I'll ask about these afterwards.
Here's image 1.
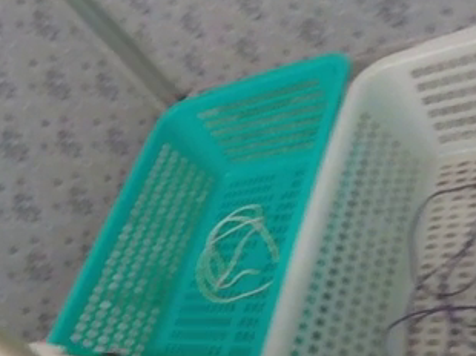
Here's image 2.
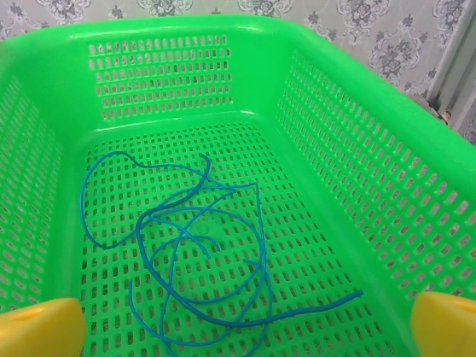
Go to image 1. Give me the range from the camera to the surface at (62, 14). 88.9 centimetres
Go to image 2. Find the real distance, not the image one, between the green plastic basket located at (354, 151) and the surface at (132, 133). 21.5 centimetres
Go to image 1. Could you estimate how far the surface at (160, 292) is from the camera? 65.0 centimetres
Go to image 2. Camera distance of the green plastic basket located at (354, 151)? 23.3 centimetres
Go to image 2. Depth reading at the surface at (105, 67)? 31.1 centimetres
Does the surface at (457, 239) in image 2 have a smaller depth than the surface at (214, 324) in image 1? yes
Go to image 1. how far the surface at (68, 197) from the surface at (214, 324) 38.4 centimetres
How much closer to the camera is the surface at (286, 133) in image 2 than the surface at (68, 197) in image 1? 55.4 centimetres
